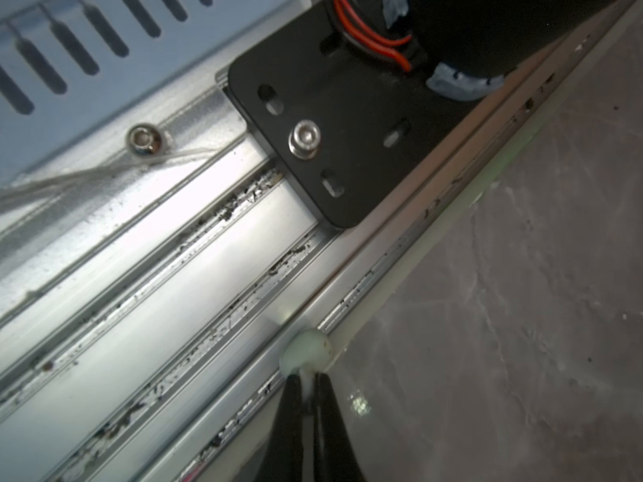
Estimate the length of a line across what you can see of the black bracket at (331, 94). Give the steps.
Actual size ≈ 7.1 cm
Edge pixels: (271, 35), (410, 171)
Apparent size = √((410 − 271)² + (171 − 35)²) = 194 px
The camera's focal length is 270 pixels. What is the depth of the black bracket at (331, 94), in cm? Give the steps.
Distance from the camera = focal length × actual size / apparent size = 270 × 7.1 / 194 = 9.9 cm
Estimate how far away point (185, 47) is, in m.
0.096
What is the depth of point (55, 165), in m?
0.084
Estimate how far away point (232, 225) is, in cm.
9.9
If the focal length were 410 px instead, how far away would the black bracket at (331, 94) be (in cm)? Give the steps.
Distance from the camera = focal length × actual size / apparent size = 410 × 7.1 / 194 = 15.0 cm
